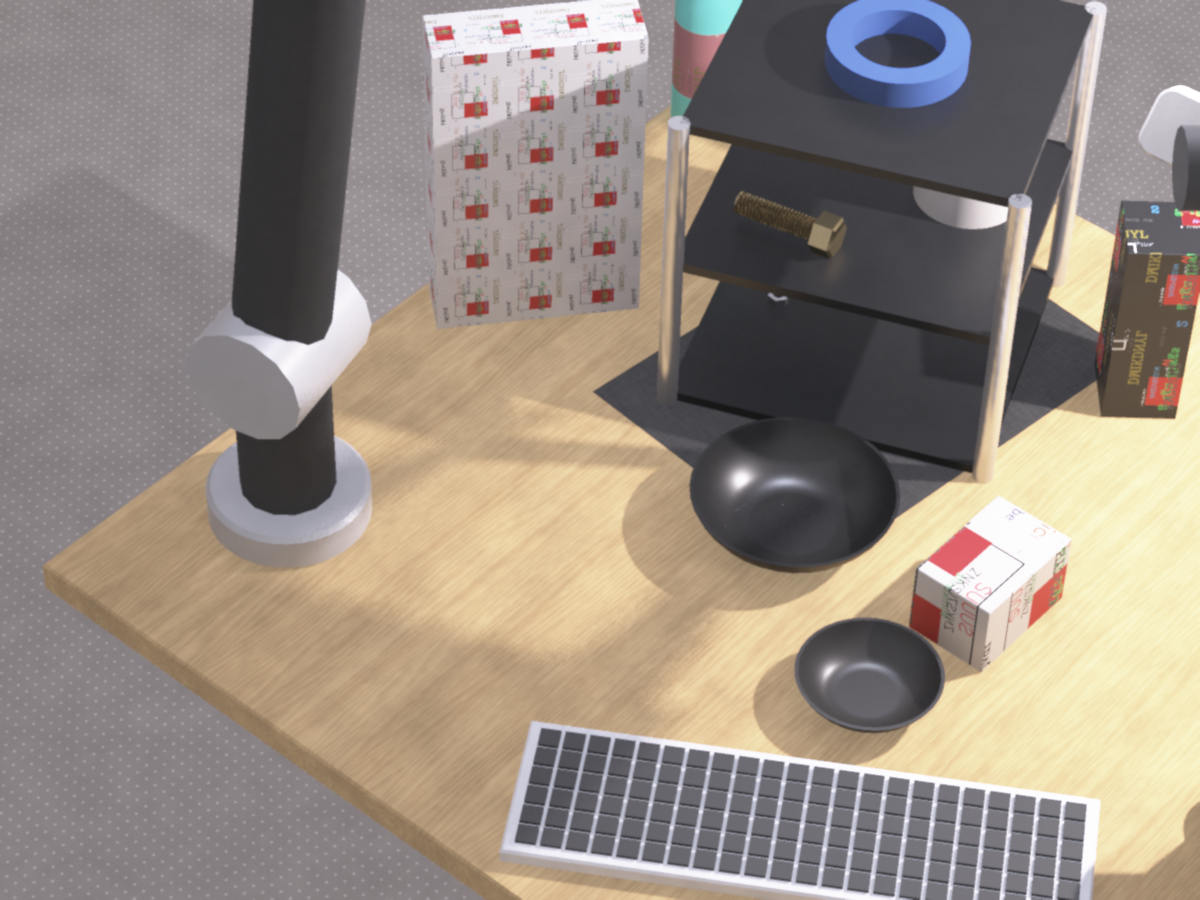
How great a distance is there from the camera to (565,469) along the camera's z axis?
281.2 cm

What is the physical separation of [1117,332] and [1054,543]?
8.91 inches

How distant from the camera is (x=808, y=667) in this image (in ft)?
8.65

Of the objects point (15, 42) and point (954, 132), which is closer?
point (954, 132)

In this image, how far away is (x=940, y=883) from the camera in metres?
2.49

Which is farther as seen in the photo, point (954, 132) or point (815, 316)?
point (815, 316)

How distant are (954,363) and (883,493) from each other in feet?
0.63

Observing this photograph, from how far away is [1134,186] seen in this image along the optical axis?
4257mm

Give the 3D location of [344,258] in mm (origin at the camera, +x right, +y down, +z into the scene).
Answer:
(-310, -233, 4134)

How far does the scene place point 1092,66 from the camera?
2813mm

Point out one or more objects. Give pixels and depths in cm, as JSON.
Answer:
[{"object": "box", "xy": [1148, 311], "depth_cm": 278.2}]

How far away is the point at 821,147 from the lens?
2.65 m

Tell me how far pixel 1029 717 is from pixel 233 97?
6.594 feet

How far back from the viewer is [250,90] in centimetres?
242.6

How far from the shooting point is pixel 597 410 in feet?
9.39

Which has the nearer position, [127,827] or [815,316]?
[815,316]

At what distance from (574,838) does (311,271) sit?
0.46m

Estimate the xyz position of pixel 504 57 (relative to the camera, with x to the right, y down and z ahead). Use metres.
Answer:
(-0.077, -0.315, 2.736)
